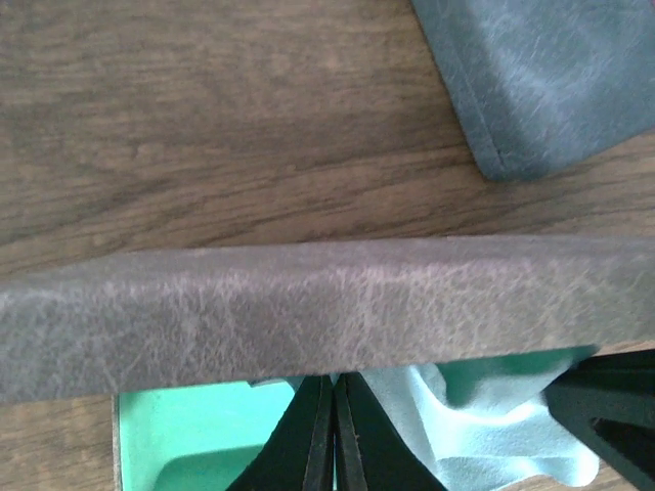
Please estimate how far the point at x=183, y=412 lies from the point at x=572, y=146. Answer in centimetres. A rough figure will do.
16 centimetres.
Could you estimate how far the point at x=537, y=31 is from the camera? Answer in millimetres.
129 millimetres.
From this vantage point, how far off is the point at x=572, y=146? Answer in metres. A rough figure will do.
0.13 metres.
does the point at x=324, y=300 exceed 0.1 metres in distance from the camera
No.
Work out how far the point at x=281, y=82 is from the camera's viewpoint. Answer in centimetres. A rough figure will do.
15 centimetres.
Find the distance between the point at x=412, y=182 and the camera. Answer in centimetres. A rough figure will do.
16 centimetres.
